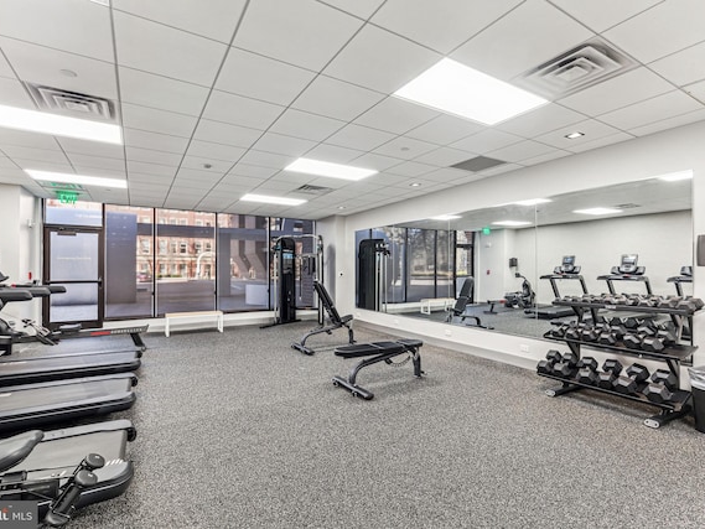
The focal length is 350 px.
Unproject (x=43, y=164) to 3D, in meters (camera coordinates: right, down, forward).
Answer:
(-4.05, -1.32, 4.57)

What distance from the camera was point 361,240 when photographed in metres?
8.65

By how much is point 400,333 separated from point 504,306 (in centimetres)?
207

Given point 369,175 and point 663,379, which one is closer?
point 663,379

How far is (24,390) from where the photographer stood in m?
3.28

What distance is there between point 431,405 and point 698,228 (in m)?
3.06

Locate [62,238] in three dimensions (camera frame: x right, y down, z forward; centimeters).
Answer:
(-603, -54, 724)

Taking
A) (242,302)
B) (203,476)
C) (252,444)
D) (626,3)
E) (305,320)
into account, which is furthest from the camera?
(242,302)

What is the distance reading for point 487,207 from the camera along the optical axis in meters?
5.47

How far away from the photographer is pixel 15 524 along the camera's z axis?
161 centimetres

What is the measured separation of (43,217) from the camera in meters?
6.89

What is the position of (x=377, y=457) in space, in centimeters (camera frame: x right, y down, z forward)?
(18, 140, 255)

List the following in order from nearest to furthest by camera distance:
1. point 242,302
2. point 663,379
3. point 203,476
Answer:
point 203,476 < point 663,379 < point 242,302

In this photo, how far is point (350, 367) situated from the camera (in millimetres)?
4925

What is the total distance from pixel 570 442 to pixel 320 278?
7008 mm

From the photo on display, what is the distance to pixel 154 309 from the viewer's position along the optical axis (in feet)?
25.5

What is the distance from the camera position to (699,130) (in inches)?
133

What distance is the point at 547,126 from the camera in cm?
347

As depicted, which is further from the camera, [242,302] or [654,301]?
[242,302]

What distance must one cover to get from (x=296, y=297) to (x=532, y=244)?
608 centimetres

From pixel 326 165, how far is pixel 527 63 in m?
2.79

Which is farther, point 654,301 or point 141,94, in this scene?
point 654,301

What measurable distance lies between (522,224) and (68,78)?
17.9ft
